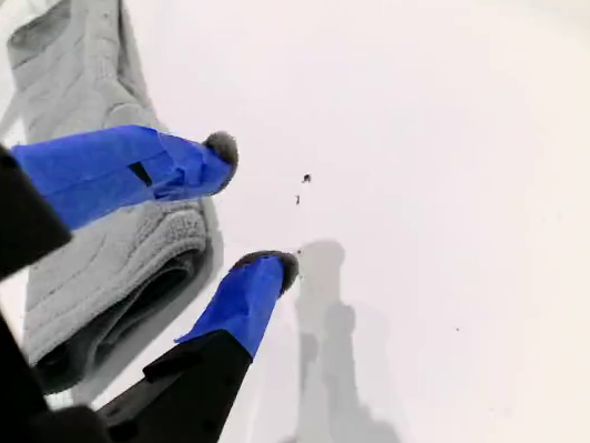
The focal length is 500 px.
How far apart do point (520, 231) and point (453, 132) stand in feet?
0.124

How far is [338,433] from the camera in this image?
0.142m

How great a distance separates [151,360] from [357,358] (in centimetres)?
9.8

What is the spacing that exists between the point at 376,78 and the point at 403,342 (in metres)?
0.091

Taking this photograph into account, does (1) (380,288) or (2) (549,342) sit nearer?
(2) (549,342)

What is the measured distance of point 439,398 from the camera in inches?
4.98

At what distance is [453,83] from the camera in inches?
5.99

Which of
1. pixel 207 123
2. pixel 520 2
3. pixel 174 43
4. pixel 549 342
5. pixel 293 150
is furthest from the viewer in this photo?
pixel 174 43

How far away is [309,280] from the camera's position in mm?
166

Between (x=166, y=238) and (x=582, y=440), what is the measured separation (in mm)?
147

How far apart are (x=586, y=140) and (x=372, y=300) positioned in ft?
0.232

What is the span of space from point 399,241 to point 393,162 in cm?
2.7

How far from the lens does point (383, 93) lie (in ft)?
0.559

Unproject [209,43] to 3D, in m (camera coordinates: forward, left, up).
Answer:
(0.258, 0.044, 0.091)

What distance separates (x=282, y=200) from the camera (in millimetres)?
186

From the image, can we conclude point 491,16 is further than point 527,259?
Yes

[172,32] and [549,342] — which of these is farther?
[172,32]

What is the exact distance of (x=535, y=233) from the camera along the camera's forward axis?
0.123 metres

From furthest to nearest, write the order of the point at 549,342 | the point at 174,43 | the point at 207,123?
the point at 174,43 → the point at 207,123 → the point at 549,342

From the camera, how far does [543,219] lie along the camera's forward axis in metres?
0.122

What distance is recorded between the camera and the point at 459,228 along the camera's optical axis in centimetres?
13.7

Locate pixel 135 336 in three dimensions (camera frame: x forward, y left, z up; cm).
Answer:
(21.9, 6.8, -4.9)

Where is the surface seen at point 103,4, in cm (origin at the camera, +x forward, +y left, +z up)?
(35.0, 13.2, 14.9)
